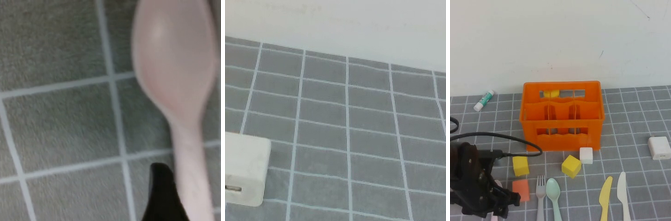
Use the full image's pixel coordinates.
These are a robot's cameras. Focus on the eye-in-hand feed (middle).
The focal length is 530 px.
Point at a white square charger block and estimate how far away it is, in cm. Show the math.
Pixel: (236, 169)
Edge pixels: (230, 202), (240, 133)
Size in the image = √((240 − 230)² + (202 − 133)²) = 70 px
Actual size ≈ 5.6 cm
Distance = focal length × actual size ÷ size in the image = 530 × 5.6 ÷ 70 = 42.4 cm
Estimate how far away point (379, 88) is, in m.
0.552
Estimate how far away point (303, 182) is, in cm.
43.0
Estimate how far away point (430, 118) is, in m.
0.520
